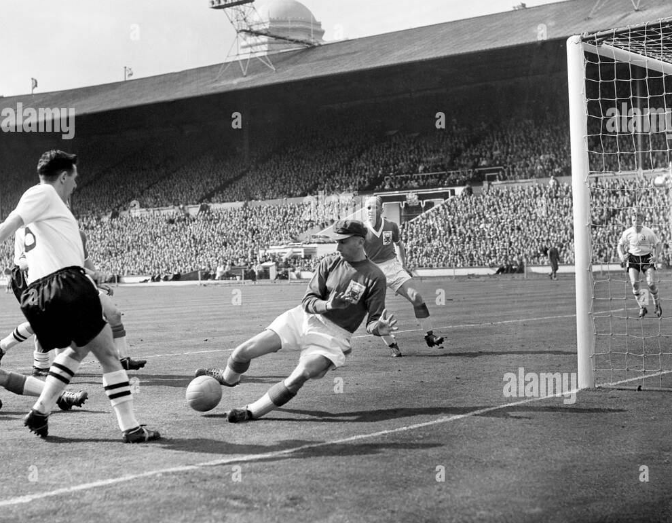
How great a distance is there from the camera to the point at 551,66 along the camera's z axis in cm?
3885

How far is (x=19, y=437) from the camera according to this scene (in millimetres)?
5777

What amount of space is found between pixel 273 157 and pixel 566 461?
45.3m

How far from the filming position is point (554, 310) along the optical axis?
661 inches

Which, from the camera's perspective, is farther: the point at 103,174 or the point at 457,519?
the point at 103,174

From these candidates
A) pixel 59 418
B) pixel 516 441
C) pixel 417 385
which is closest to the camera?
pixel 516 441

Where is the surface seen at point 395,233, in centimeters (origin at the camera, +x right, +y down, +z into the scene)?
(71, -33, 1091)

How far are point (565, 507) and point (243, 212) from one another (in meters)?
44.0

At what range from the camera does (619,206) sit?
33049 millimetres

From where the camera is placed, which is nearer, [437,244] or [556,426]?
[556,426]

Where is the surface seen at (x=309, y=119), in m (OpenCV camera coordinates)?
(-1.43, -7.78, 49.50)

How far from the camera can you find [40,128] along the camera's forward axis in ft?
184

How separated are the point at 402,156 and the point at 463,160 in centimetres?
344

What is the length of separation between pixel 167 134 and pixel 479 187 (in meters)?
21.6

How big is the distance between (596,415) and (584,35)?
3.59 meters

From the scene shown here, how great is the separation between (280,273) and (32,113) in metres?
22.8

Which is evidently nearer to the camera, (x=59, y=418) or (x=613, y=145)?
(x=59, y=418)

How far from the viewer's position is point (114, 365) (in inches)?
218

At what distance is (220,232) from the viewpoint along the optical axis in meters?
46.6

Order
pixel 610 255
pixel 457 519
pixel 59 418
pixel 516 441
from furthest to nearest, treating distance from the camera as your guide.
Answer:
pixel 610 255 > pixel 59 418 > pixel 516 441 > pixel 457 519

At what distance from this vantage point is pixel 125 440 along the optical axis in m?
5.49

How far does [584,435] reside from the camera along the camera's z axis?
5579 millimetres

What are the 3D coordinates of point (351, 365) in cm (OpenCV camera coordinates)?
(16, 105, 926)
